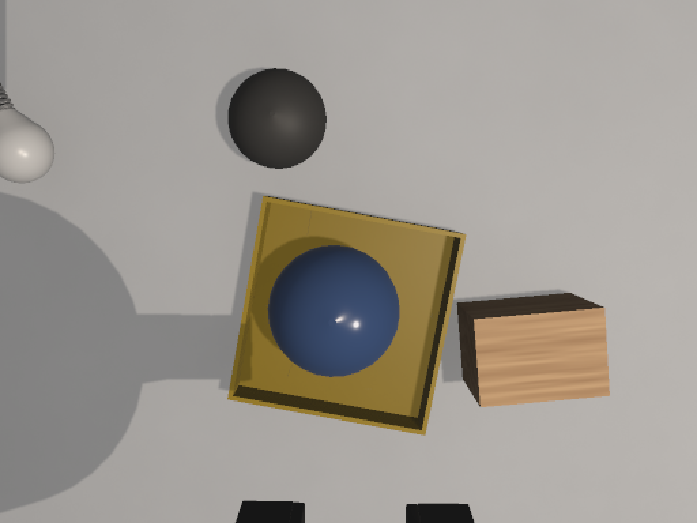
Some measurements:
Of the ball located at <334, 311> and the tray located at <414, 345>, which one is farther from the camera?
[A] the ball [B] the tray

[B] the tray

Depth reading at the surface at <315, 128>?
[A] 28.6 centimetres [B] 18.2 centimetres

[A] 28.6 centimetres

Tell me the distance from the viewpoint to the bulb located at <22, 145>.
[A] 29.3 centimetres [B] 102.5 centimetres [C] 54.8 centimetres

[A] 29.3 centimetres

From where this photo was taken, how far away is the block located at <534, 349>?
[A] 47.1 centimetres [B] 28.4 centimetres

[B] 28.4 centimetres

